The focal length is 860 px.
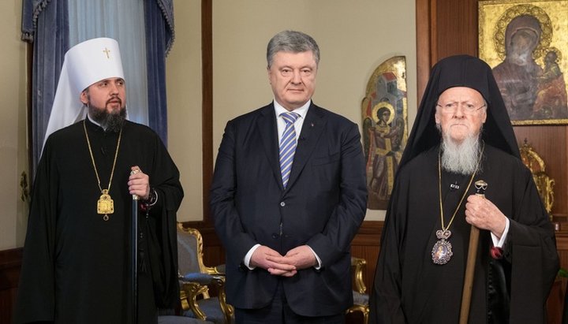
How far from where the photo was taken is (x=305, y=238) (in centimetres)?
396

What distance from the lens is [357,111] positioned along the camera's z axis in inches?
312

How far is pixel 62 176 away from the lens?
13.8ft

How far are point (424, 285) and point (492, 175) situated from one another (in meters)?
0.59

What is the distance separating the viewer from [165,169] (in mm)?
4406

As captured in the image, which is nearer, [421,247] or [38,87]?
[421,247]

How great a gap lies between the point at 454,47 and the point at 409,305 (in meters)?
4.36

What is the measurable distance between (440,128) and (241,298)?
123 centimetres

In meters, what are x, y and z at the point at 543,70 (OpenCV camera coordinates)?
(2.31, -0.81, 7.61)

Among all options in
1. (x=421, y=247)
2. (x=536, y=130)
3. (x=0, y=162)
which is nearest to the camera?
(x=421, y=247)

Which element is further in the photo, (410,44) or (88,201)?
(410,44)

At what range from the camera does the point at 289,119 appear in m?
4.19

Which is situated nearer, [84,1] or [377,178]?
[84,1]

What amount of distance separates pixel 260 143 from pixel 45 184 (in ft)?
3.51

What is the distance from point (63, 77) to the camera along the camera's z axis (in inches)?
177

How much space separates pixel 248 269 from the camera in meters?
3.97

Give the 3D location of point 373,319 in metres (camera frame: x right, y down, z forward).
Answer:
(0.41, 0.72, 3.88)

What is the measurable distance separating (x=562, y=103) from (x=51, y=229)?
503cm

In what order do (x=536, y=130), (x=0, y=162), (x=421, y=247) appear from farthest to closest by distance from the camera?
1. (x=536, y=130)
2. (x=0, y=162)
3. (x=421, y=247)

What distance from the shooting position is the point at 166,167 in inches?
174

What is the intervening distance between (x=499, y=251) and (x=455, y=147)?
54 centimetres

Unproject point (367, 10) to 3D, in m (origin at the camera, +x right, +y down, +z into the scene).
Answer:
(0.77, -1.41, 7.93)

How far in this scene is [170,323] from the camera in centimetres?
549
